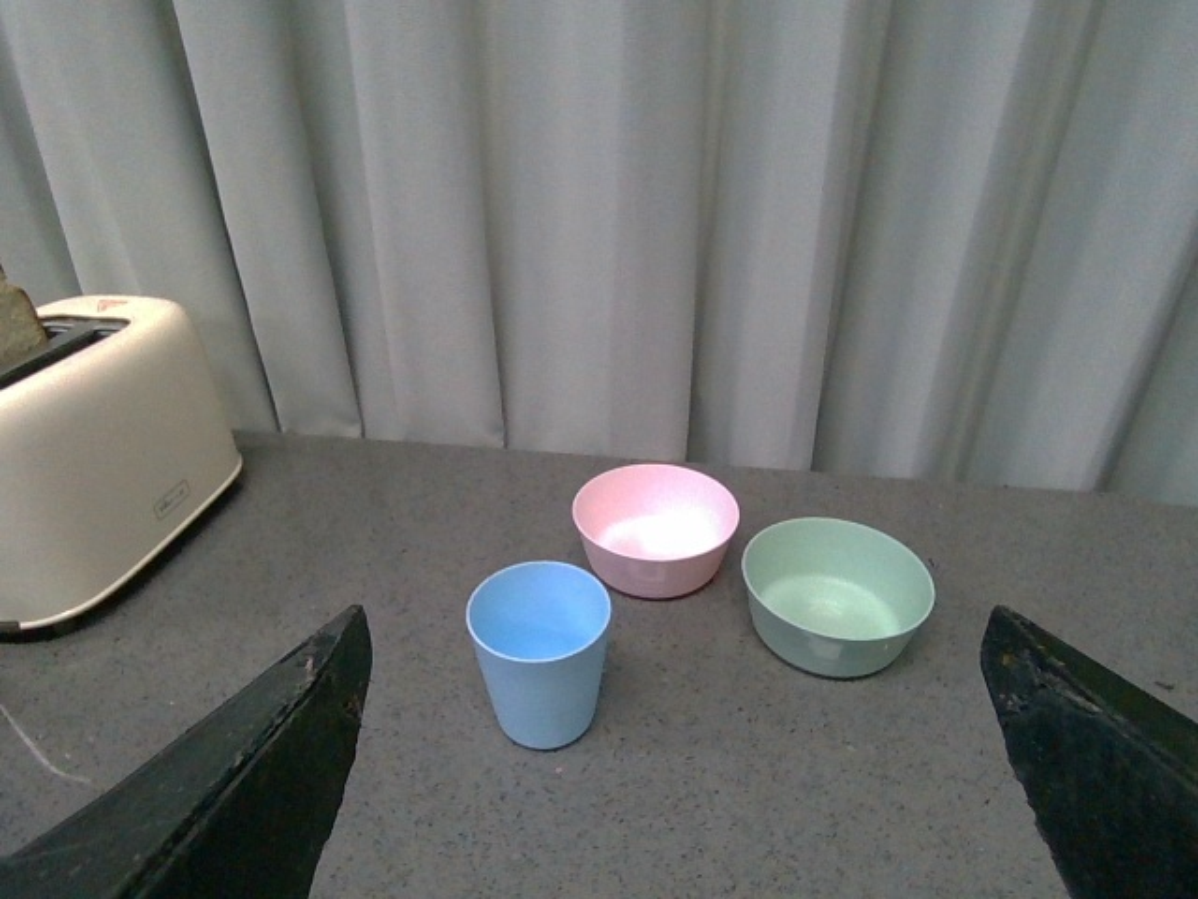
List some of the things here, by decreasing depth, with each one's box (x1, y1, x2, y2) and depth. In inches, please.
1. gray curtain: [0, 0, 1198, 504]; 23.4 in
2. pink bowl: [573, 464, 739, 599]; 23.0 in
3. green bowl: [741, 517, 934, 678]; 20.3 in
4. cream toaster: [0, 296, 241, 631]; 20.0 in
5. bread slice: [0, 270, 47, 365]; 19.9 in
6. blue cup: [466, 562, 610, 749]; 17.5 in

